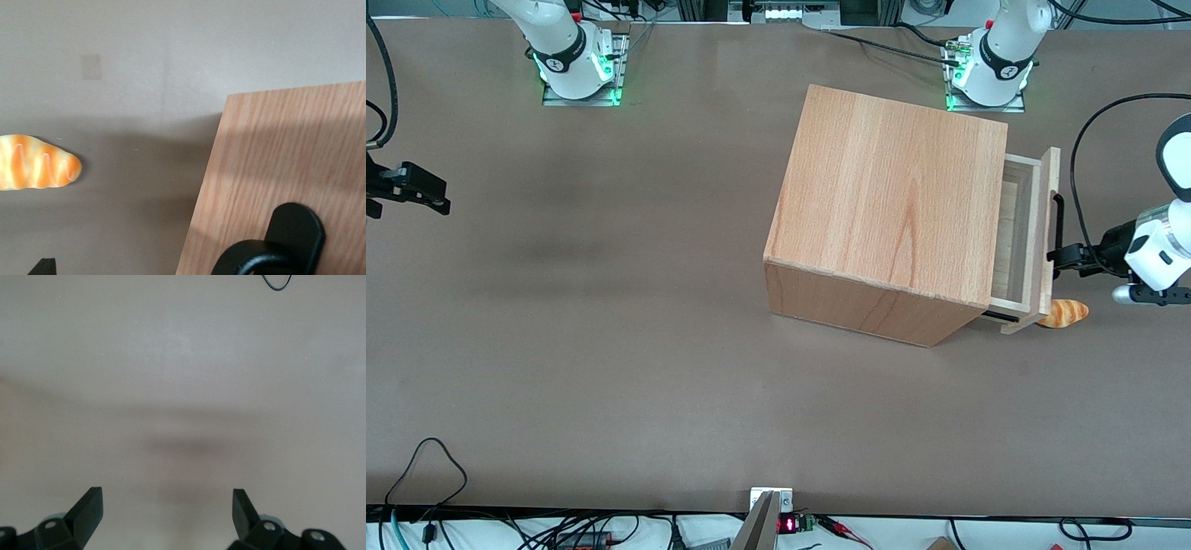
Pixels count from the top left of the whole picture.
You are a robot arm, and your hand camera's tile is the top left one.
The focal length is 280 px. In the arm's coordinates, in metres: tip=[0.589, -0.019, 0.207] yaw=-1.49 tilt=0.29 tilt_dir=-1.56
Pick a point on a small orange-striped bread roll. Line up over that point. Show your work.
Small orange-striped bread roll: pixel (13, 163)
Going straight down, the gripper lands at: (100, 173)
Offset right in the picture ≈ -0.093 m
Offset up in the picture ≈ 0.026 m
Picture right, in the arm's axes = (cos(yaw), sin(yaw)) = (cos(-1.49), sin(-1.49)) = (0.081, -0.997)
Picture up, in the arm's axes = (-sin(yaw), cos(yaw)) = (0.997, 0.081)
Move = offset right × picture right + offset up × picture up = -0.093 × (0.081, -0.997) + 0.026 × (0.997, 0.081) = (0.018, 0.095) m
Target = tip + move = (0.589, -0.019) + (0.018, 0.095) = (0.607, 0.076) m
Distance to move = √(0.018² + 0.095²) = 0.097 m
Lined up already (within 0.02 m)? 0.097 ≥ 0.02, so no
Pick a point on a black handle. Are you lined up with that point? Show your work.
Black handle: pixel (285, 252)
Going straight down, the gripper lands at: (100, 173)
Offset right in the picture ≈ 0.061 m
Offset up in the picture ≈ 0.014 m, after correcting for the viewing angle (in raw pixels, the point is below the landing spot)
Picture right, in the arm's axes = (cos(yaw), sin(yaw)) = (cos(-1.49), sin(-1.49)) = (0.081, -0.997)
Picture up, in the arm's axes = (-sin(yaw), cos(yaw)) = (0.997, 0.081)
Move = offset right × picture right + offset up × picture up = 0.061 × (0.081, -0.997) + 0.014 × (0.997, 0.081) = (0.019, -0.060) m
Target = tip + move = (0.589, -0.019) + (0.019, -0.060) = (0.608, -0.079) m
Distance to move = √(0.019² + (-0.060)²) = 0.063 m
Lined up (within 0.02 m)? 0.063 ≥ 0.02, so no
